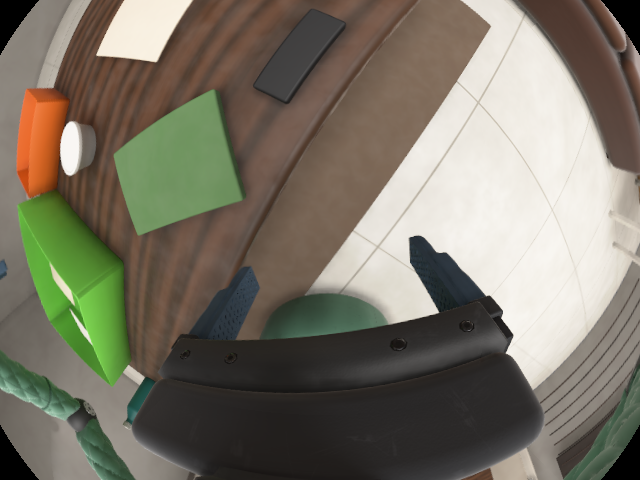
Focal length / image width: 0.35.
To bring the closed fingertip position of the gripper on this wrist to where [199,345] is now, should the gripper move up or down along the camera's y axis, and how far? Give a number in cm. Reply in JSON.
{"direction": "down", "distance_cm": 2.1}

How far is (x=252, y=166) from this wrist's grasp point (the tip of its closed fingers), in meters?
0.176

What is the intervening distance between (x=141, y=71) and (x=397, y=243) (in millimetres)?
778

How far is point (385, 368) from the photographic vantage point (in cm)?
4.7

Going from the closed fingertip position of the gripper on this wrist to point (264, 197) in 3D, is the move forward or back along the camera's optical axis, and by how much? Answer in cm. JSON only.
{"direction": "forward", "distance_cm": 12.0}

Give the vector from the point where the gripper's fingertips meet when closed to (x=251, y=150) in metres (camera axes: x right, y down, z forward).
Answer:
(-0.091, -0.127, 0.098)

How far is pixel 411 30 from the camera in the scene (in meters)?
0.416

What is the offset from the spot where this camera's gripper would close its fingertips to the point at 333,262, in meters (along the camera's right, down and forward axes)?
(0.038, 0.057, 0.578)

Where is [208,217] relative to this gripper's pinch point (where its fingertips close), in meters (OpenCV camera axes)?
(-0.164, -0.049, 0.135)

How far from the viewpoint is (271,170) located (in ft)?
0.847

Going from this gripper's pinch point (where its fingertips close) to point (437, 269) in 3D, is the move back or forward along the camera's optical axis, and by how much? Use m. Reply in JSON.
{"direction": "back", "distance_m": 0.052}

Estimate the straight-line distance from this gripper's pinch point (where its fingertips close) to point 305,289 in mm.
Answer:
638

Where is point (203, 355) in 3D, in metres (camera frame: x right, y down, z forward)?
(-0.040, 0.039, 0.062)

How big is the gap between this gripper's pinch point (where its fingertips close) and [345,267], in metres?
0.592

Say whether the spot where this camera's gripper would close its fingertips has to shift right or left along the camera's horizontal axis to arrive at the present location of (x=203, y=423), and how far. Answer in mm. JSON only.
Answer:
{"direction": "left", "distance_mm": 36}

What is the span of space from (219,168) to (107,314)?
43.2cm

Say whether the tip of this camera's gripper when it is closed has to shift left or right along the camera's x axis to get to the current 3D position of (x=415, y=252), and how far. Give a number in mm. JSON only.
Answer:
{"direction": "right", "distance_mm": 52}

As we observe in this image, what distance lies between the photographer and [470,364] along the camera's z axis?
39mm

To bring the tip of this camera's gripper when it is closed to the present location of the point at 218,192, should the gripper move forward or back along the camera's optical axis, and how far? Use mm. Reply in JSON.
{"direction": "forward", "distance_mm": 102}

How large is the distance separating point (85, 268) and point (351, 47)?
55.7 cm
